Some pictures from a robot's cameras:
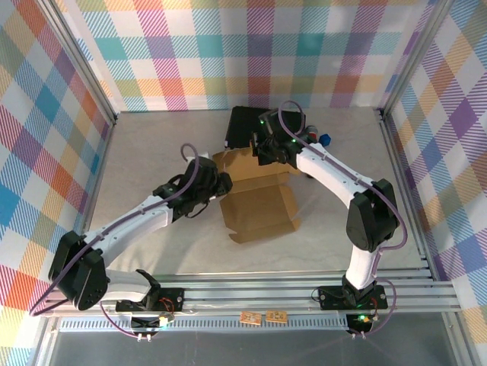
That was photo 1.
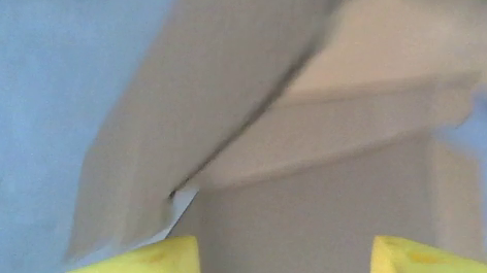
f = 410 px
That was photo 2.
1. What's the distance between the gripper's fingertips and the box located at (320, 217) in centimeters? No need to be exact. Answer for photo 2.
roughly 19 centimetres
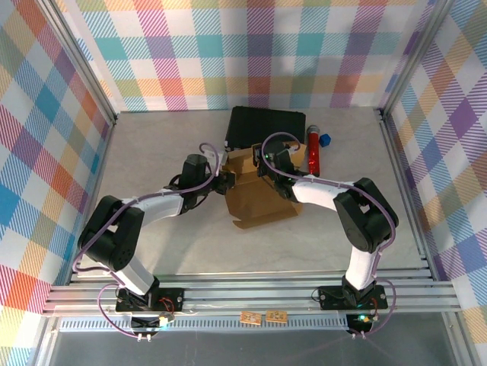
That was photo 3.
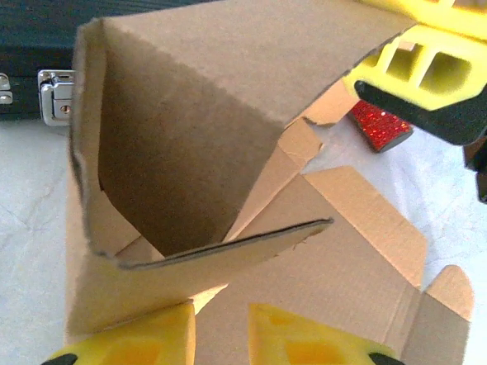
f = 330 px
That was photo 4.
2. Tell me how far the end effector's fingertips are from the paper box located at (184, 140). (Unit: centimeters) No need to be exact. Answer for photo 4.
roughly 6 centimetres
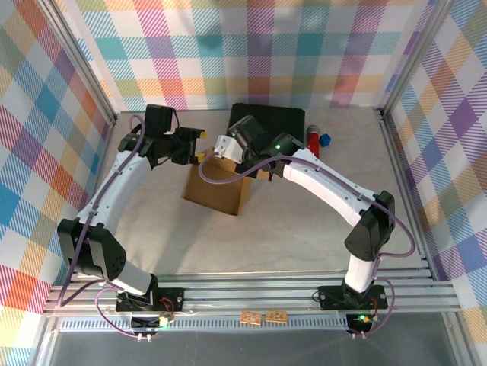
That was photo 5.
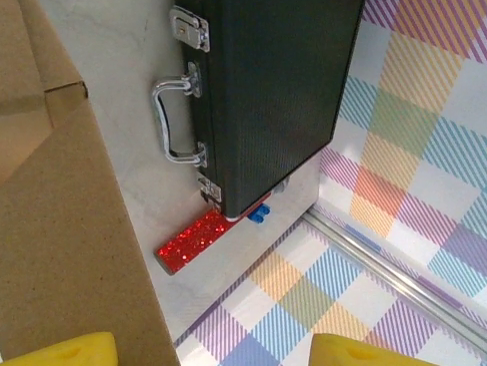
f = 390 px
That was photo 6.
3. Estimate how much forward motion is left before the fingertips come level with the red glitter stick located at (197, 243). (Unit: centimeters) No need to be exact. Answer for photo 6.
roughly 38 centimetres
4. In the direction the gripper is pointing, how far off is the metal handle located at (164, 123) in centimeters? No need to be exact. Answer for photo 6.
roughly 31 centimetres
